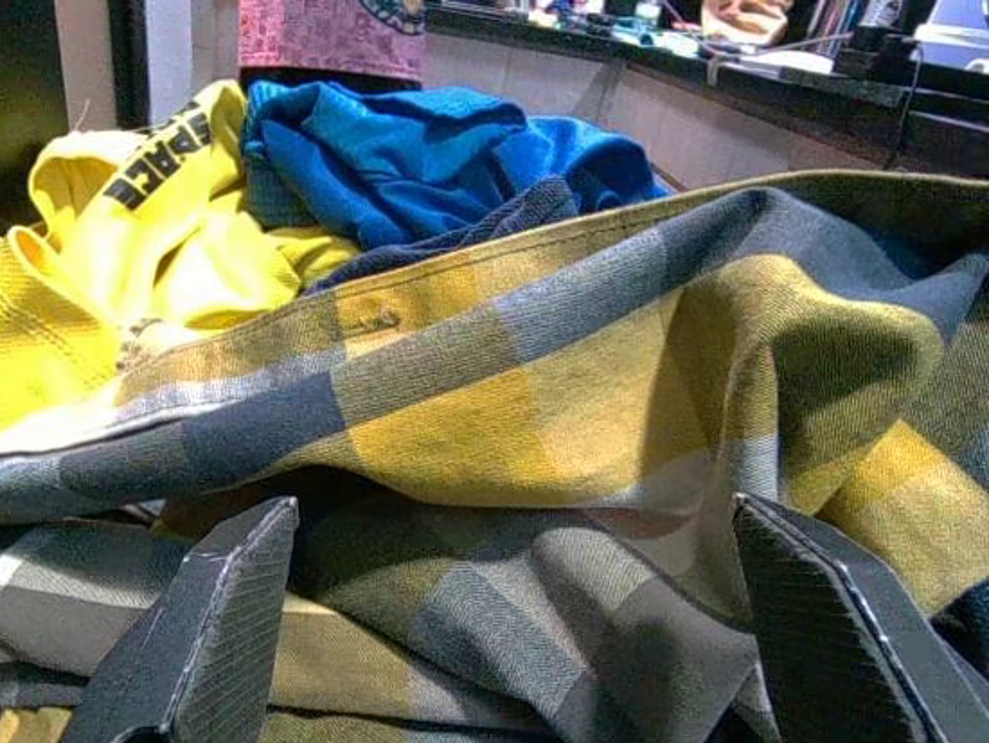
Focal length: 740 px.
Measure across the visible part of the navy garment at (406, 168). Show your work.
Real span ≈ 21.6 cm
Edges: (245, 162), (653, 178)
Span in the image = √((653 - 245)² + (178 - 162)²) = 408 px
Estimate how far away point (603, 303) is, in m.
0.138
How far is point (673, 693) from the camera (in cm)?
13.4
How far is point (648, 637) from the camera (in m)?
0.135
